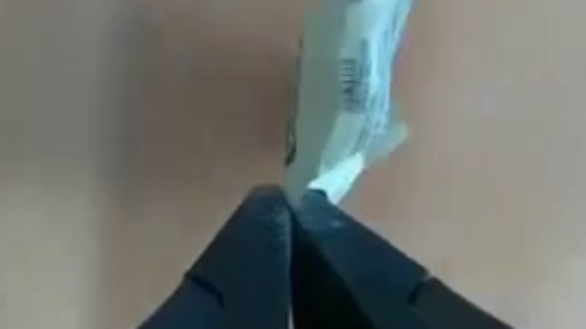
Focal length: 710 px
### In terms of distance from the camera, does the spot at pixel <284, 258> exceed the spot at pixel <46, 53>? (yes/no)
no

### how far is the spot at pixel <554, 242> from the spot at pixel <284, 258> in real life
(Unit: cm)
approximately 8.1 centimeters

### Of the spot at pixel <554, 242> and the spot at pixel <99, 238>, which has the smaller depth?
the spot at pixel <99, 238>

